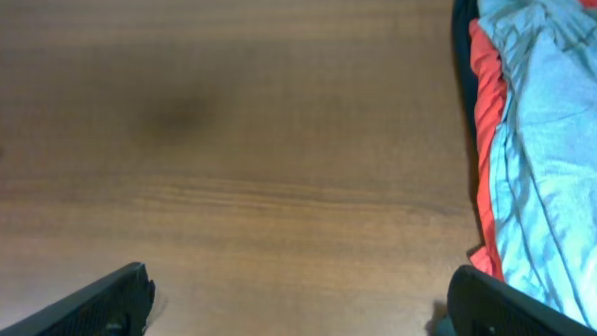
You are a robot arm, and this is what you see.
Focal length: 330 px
farther one between the surface at (457, 208) and the surface at (533, 310): surface at (457, 208)
depth to the surface at (242, 249) (mm): 426
farther item, the surface at (278, 75) vs the surface at (340, 227): surface at (278, 75)
camera depth of the surface at (500, 16) (mm): 453
depth to the surface at (304, 216) (mm): 430
the surface at (242, 249) → the surface at (533, 310) length (mm): 387
